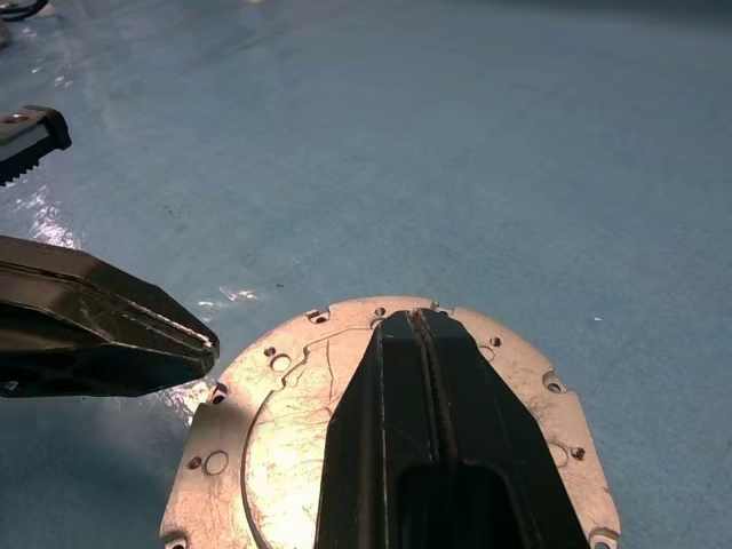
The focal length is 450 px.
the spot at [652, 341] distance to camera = 16.5 centimetres
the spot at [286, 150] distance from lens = 29.7 centimetres
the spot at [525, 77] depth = 33.4 centimetres
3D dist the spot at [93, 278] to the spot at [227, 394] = 4.0 centimetres
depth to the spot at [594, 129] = 27.4 centimetres
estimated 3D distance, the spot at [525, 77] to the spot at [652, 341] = 24.2 centimetres
